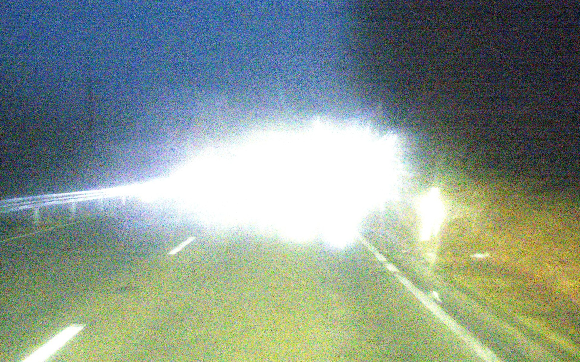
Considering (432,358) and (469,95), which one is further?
(469,95)

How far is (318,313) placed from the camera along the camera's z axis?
10.3 m

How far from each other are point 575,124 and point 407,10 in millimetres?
13790

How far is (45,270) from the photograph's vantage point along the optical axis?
14.3 meters

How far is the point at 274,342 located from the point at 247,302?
244 centimetres

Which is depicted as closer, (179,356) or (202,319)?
(179,356)

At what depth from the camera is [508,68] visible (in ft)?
73.3

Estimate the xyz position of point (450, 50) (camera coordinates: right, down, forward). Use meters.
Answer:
(3.97, -3.20, 25.62)

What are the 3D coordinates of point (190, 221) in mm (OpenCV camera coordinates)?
(-6005, 2405, 62512)

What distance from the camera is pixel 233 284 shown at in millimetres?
12791

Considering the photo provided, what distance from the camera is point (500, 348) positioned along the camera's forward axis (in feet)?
27.8

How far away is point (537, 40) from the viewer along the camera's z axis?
23166 mm

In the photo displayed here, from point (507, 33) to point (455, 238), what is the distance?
7072 millimetres

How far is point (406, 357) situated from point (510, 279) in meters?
4.41

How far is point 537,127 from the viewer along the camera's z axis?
20411 millimetres

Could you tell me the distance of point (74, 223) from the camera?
2604cm

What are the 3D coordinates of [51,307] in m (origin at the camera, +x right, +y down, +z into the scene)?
(-2.47, 1.30, 10.74)

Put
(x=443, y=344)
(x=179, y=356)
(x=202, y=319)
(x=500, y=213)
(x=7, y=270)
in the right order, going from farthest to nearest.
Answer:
(x=500, y=213) → (x=7, y=270) → (x=202, y=319) → (x=443, y=344) → (x=179, y=356)

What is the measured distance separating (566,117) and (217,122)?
41.9 meters

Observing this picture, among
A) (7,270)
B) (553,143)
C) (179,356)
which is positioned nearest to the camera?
(179,356)

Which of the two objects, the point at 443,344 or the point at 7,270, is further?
the point at 7,270

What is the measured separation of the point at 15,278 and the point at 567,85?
1249 cm

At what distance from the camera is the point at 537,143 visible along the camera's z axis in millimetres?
22520
